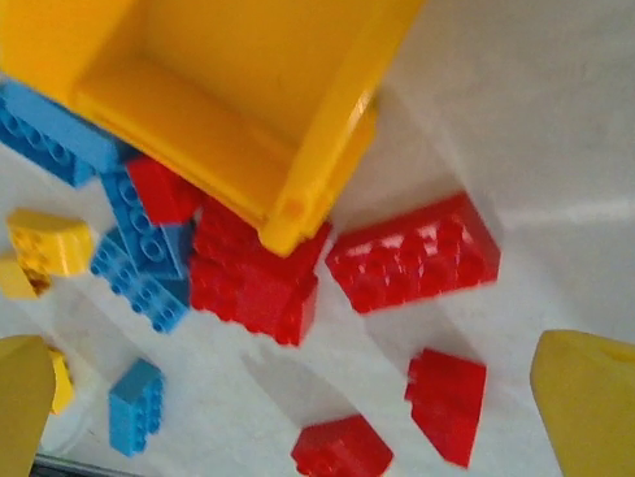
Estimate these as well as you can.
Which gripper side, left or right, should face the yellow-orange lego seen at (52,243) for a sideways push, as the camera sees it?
left
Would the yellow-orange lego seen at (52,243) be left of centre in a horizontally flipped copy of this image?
no
